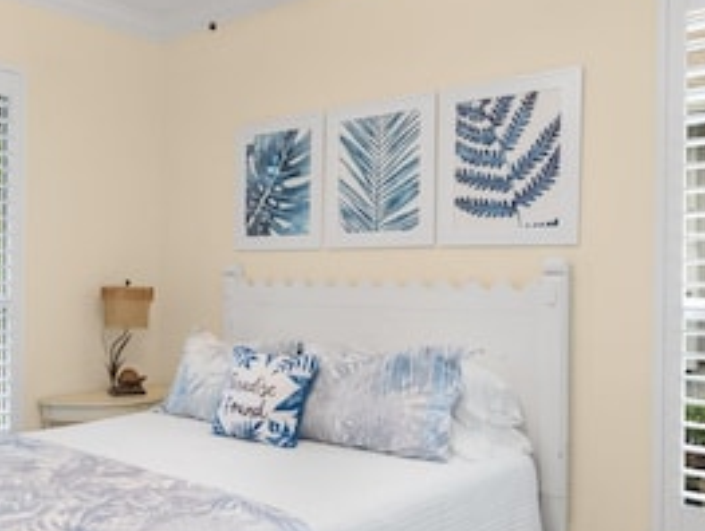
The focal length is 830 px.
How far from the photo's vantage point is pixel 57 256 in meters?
3.58

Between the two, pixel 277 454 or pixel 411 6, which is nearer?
pixel 277 454

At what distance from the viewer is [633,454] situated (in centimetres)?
281

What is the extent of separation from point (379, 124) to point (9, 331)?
1765mm

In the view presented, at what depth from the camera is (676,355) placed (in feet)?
8.95

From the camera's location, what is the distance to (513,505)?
8.79ft

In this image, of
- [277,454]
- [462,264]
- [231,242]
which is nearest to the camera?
[277,454]

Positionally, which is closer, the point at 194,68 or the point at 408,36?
the point at 408,36

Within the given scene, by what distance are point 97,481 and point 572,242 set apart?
172 centimetres

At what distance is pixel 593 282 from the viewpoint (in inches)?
114

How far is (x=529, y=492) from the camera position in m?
2.80

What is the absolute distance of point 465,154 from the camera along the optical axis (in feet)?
10.3

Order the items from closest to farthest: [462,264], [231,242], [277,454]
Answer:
[277,454] < [462,264] < [231,242]

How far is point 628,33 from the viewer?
2.83 metres

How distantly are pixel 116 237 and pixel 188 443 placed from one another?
1514mm

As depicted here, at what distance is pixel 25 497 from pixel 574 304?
6.10 ft

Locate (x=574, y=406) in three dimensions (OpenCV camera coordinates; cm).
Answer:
(69, 46, 290)

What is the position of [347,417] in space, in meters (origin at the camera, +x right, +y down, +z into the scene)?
(-0.03, 0.50, 2.78)

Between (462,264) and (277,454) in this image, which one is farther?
(462,264)

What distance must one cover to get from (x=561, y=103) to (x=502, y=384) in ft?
3.13

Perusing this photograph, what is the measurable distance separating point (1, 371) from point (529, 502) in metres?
2.12

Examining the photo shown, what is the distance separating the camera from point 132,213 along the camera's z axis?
3.95 metres

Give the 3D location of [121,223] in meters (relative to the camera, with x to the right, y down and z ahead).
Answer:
(-1.13, -0.20, 3.90)
